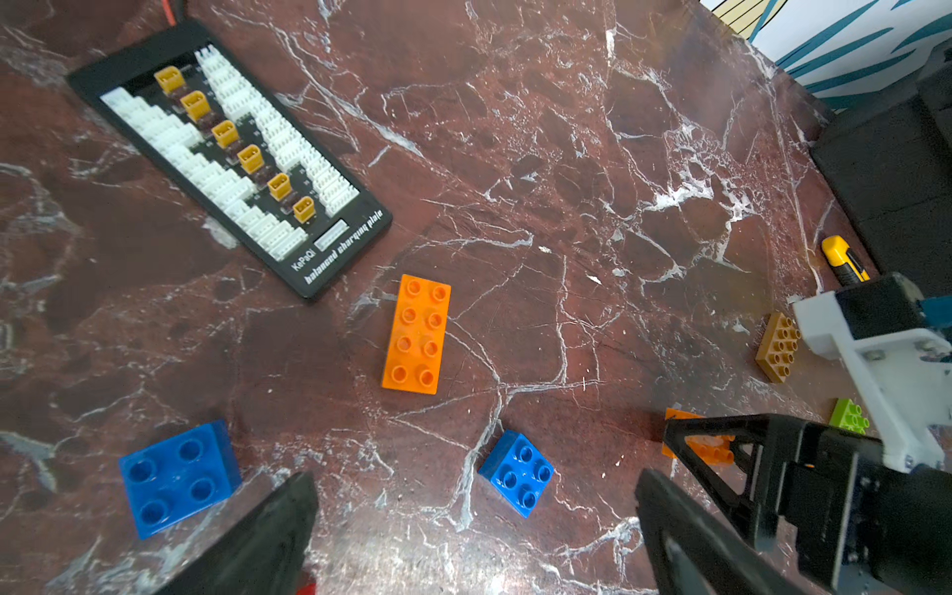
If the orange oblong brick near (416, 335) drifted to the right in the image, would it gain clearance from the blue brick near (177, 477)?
yes
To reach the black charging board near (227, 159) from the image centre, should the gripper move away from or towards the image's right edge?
away from
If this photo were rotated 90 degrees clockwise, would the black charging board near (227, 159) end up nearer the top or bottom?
top
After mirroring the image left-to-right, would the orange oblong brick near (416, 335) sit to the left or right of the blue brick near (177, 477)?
left
